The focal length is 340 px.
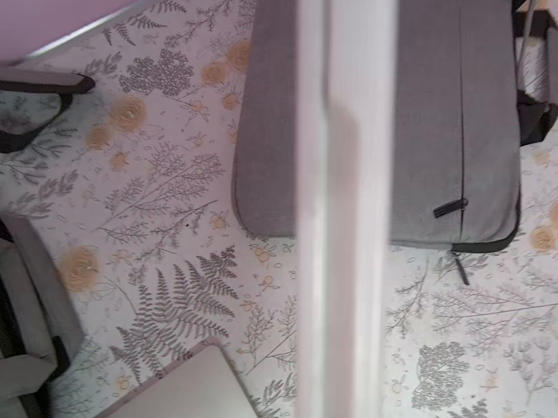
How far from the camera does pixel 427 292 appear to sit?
32.9cm

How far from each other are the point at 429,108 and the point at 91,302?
1.325ft

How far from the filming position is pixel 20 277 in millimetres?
365

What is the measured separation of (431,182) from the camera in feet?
1.09

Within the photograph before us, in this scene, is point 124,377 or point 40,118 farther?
point 40,118

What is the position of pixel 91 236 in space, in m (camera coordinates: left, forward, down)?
(0.193, 0.396, 0.030)

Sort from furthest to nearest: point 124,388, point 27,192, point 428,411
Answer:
1. point 27,192
2. point 124,388
3. point 428,411

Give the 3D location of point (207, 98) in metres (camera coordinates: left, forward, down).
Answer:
(0.077, 0.419, -0.117)

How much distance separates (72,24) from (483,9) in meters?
0.47

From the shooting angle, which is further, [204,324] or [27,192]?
[27,192]

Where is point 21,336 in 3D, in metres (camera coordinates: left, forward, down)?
(0.227, 0.340, 0.110)

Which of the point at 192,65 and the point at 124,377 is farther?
the point at 192,65

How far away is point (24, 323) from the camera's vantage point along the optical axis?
1.140 ft

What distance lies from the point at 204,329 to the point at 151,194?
149 millimetres

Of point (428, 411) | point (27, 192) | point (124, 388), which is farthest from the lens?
point (27, 192)

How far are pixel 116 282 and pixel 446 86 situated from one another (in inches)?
15.95

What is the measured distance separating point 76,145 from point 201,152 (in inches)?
5.41

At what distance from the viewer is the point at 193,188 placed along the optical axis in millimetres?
393

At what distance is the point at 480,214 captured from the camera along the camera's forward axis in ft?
1.05

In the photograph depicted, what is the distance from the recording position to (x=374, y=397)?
0.151ft

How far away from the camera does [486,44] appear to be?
1.194 feet

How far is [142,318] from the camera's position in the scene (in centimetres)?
36.7

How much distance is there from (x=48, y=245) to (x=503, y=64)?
1.733 ft
